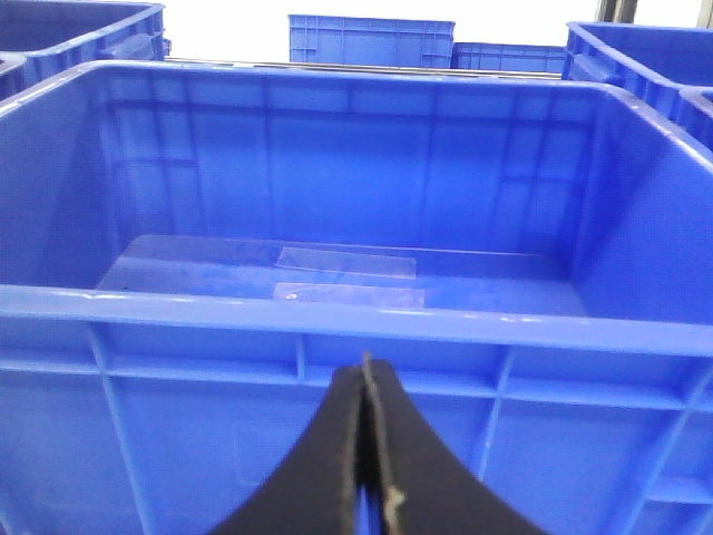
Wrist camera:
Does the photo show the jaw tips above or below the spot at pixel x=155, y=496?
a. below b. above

b.

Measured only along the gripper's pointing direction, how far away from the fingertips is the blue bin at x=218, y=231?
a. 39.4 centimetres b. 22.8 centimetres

a.

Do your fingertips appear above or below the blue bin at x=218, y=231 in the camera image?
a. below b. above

a.

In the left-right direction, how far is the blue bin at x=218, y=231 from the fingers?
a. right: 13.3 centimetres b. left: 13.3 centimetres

b.

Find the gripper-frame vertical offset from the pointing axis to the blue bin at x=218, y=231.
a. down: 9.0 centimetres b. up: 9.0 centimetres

a.

